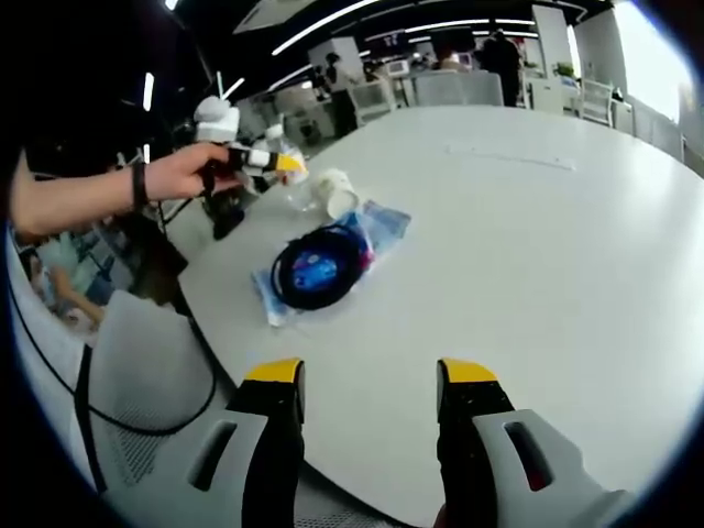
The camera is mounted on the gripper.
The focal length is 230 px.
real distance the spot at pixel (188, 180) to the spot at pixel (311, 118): 4253 millimeters
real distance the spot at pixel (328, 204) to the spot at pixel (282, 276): 140 millimeters
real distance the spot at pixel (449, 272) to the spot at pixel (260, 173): 309 millimeters
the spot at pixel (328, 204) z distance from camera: 349 millimeters
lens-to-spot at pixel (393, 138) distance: 634 millimeters
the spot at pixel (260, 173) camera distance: 327 millimeters
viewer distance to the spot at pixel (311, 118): 3656 millimeters
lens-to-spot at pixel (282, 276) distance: 268 millimeters
